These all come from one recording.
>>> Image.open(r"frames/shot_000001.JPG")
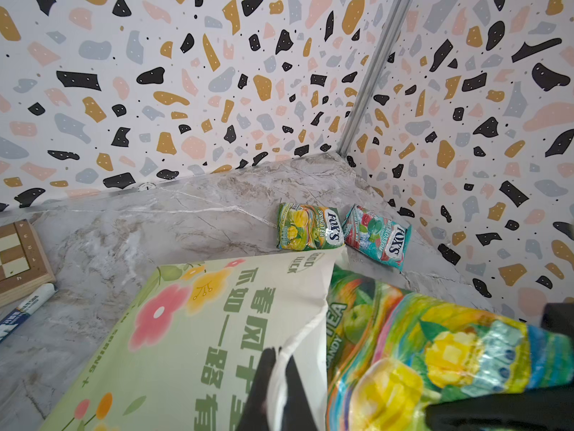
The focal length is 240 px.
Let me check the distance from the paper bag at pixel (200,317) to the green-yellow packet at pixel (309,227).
approx. 34.9 cm
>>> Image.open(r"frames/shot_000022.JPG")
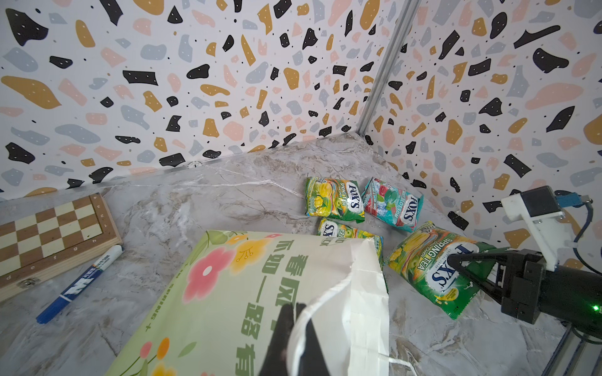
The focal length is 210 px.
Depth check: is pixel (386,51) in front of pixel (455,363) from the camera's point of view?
nope
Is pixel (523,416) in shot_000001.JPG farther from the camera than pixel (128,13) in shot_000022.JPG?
nope
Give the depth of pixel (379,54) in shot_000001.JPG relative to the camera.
approx. 66.4 cm
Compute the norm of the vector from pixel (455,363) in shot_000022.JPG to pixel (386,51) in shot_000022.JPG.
approx. 75.6 cm
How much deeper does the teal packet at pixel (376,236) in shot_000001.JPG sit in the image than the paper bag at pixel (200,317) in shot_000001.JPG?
approx. 35.3 cm
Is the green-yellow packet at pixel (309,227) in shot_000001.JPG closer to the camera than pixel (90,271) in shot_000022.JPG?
nope
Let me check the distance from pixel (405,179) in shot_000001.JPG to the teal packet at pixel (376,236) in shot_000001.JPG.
approx. 26.6 cm
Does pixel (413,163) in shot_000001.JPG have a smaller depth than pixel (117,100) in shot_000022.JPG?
nope
